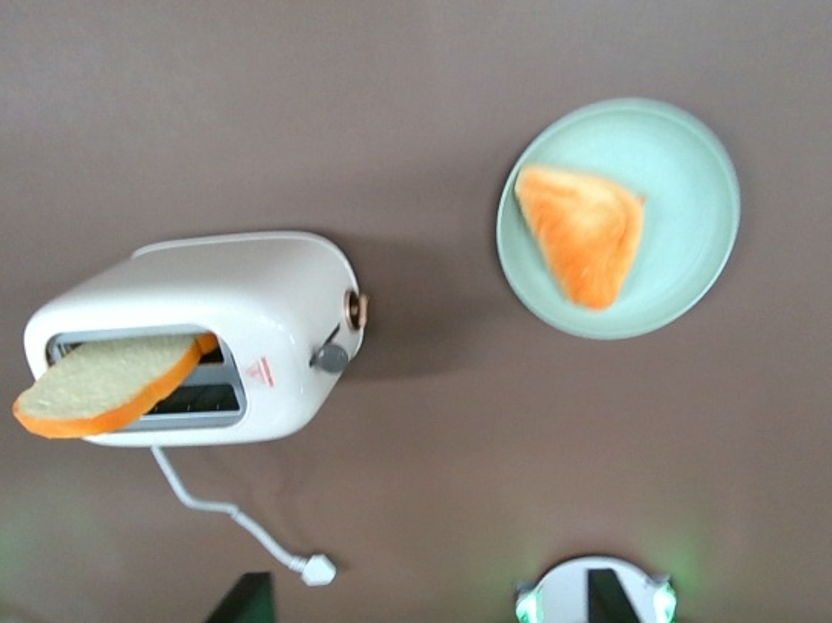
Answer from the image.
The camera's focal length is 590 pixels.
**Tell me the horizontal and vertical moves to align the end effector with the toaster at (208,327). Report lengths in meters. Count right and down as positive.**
[-0.178, -0.048]

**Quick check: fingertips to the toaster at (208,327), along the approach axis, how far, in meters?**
0.266

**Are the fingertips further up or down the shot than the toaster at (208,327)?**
down

